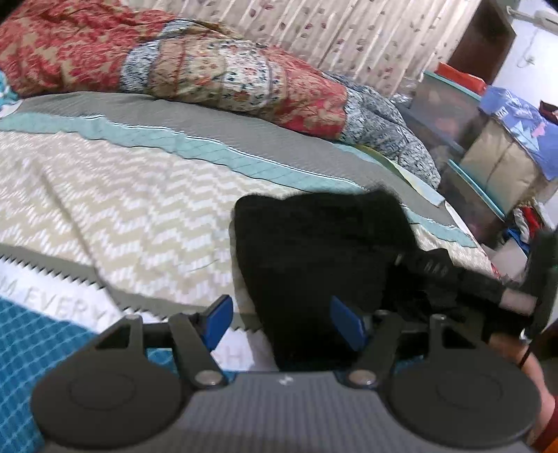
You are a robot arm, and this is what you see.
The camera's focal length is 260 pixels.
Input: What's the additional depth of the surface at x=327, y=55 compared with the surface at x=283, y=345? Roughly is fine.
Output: Approximately 91 cm.
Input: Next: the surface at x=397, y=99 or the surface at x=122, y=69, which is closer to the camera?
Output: The surface at x=122, y=69, I think.
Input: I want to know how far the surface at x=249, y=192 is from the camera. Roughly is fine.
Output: Close to 39 cm.
